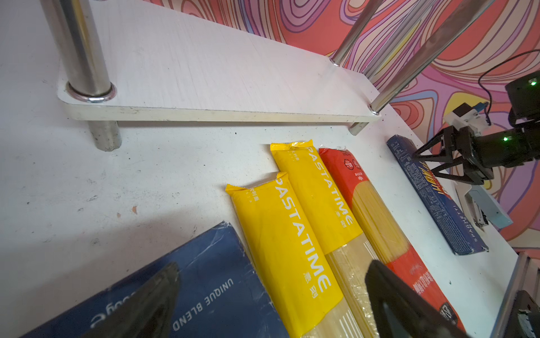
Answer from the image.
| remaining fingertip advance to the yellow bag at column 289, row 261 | 0.07 m |
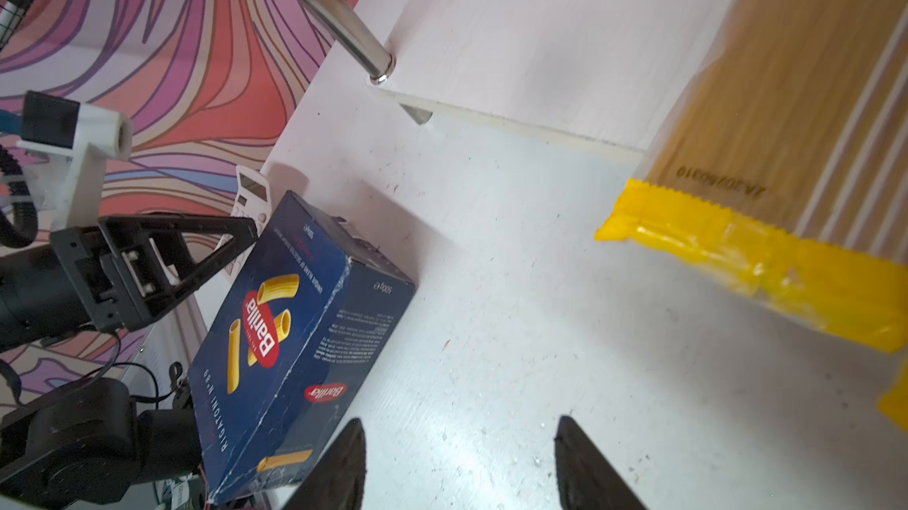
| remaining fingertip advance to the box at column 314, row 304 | 0.14 m |
